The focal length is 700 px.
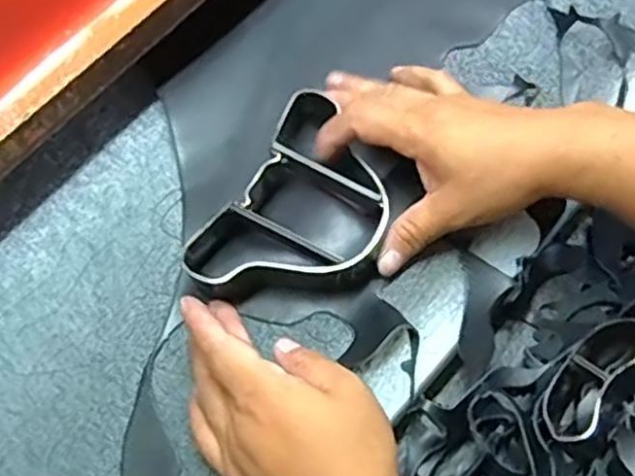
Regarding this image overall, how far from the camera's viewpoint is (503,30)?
0.48m

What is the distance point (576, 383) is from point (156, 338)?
0.800ft

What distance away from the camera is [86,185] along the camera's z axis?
458 mm

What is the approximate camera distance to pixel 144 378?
0.40 m

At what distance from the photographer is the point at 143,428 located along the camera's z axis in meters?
0.39

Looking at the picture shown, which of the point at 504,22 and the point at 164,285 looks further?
the point at 504,22

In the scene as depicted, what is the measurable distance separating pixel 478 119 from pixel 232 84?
0.575 ft

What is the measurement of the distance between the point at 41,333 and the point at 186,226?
0.10 m

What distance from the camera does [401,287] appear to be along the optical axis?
0.41 metres

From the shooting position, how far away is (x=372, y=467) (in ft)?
1.04

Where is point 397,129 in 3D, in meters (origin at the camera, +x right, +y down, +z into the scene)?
(0.045, -0.060, 0.385)

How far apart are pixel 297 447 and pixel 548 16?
34.2 centimetres

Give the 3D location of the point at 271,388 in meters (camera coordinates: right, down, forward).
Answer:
(-0.021, 0.071, 0.328)

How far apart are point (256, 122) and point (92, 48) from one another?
0.11 metres

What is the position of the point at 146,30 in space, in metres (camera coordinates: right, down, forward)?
(-0.103, -0.125, 0.431)

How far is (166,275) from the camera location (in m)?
0.43

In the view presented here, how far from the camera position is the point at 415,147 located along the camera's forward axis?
0.39 metres

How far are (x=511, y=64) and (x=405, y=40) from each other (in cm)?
7.4

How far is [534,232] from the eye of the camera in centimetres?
41.6
